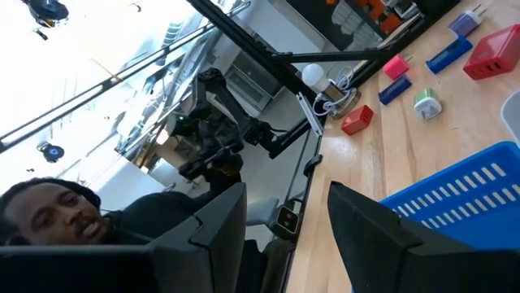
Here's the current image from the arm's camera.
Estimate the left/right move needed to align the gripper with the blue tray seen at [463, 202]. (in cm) About 16.6 centimetres right, I think.
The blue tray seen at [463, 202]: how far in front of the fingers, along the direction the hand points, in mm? 102 millimetres more.
